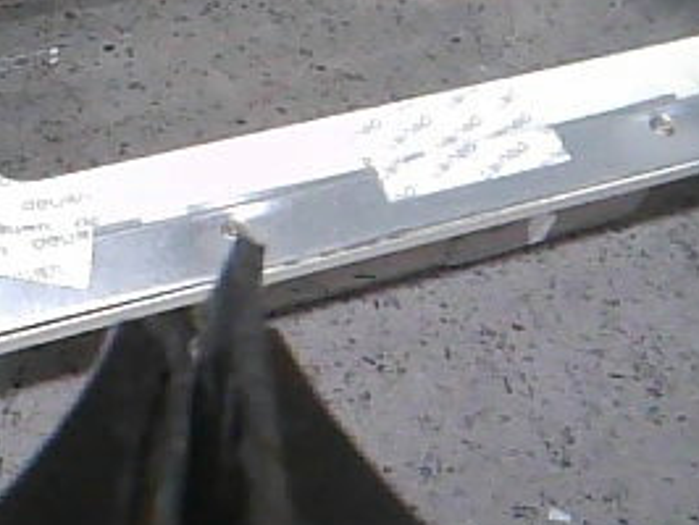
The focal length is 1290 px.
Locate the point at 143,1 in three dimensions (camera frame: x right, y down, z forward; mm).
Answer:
(-63, -80, 387)

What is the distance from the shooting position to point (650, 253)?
14.27 inches

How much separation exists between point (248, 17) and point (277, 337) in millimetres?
286

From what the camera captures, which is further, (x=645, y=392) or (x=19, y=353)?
(x=645, y=392)

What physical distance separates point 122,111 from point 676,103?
150 millimetres

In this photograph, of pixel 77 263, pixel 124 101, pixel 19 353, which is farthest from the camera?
pixel 124 101

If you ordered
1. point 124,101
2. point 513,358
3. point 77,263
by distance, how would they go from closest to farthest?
point 77,263 → point 513,358 → point 124,101

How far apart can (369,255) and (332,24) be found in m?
0.11

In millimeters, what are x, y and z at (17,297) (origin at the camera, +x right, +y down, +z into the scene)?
(-73, 8, 279)

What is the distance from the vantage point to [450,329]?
337mm

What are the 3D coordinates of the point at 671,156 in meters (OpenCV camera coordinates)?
(0.081, -0.028, 0.337)

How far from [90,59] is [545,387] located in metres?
0.16

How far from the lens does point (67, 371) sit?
31.1 cm

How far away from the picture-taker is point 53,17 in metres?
0.38

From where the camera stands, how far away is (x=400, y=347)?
331 millimetres

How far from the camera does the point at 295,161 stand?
1.034ft

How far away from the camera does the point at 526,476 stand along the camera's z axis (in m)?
0.32

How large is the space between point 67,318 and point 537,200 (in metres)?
0.12

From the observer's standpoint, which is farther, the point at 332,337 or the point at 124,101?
the point at 124,101

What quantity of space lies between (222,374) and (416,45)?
293mm

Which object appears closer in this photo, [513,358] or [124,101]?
[513,358]

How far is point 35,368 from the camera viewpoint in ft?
1.02

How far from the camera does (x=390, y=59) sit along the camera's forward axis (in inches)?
15.35
